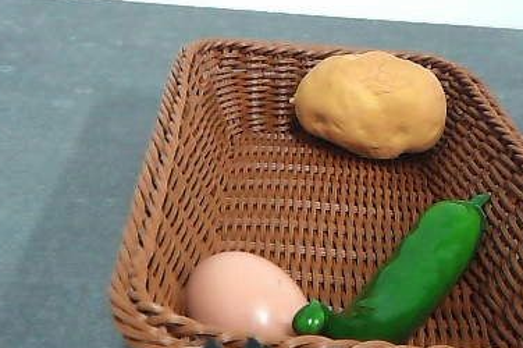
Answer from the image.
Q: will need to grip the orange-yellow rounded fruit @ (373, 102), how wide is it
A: 2.5 inches
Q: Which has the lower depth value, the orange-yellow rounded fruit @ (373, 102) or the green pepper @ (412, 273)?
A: The green pepper
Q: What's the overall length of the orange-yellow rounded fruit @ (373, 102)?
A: 3.5 inches
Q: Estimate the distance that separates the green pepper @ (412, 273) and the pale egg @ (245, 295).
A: 3.2 inches
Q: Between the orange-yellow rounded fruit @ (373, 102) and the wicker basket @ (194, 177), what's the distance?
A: 4.8 inches
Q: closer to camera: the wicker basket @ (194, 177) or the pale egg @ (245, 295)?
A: The pale egg
